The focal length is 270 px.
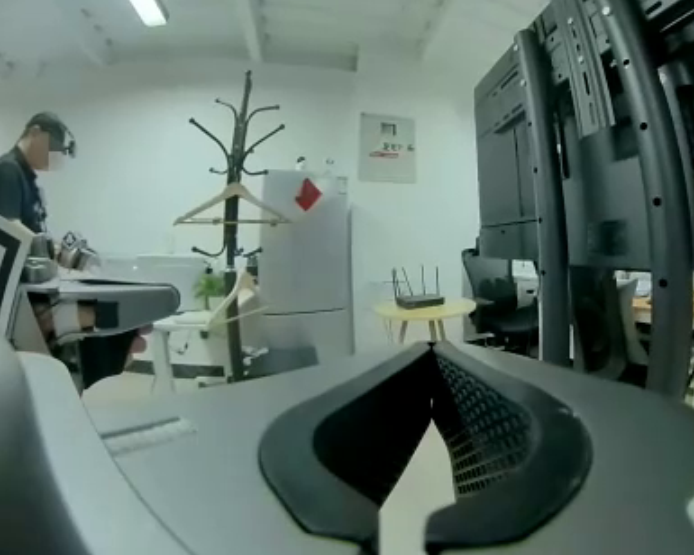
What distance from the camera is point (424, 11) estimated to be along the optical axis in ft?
4.71

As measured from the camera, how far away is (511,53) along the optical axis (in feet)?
1.75

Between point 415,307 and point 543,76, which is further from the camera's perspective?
point 415,307

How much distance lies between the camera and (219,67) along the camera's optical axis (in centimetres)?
204.4

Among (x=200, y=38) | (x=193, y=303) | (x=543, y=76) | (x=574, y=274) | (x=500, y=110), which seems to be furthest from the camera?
(x=200, y=38)

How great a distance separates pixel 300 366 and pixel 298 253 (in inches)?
24.90

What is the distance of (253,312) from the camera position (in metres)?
1.64

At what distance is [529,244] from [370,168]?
5.498ft

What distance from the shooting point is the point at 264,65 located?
2.05 metres

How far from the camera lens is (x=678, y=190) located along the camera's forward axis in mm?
134

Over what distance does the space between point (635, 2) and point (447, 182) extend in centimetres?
206.8

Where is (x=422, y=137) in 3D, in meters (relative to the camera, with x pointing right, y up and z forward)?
(0.591, 1.161, 2.004)

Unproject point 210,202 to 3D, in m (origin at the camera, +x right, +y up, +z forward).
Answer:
(-0.510, 0.249, 0.978)

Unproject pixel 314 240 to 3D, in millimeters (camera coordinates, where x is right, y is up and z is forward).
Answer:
(-197, 216, 1666)

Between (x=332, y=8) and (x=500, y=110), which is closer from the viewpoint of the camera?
(x=500, y=110)

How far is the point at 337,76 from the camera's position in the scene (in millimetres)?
2061

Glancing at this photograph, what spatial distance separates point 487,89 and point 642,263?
78.8 centimetres

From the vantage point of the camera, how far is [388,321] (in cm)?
212.3

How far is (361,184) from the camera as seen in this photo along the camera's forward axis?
202.0 centimetres

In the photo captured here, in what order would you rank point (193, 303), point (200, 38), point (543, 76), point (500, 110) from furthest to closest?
1. point (200, 38)
2. point (193, 303)
3. point (500, 110)
4. point (543, 76)

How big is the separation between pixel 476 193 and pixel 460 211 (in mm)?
249

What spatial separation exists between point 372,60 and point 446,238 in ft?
5.70
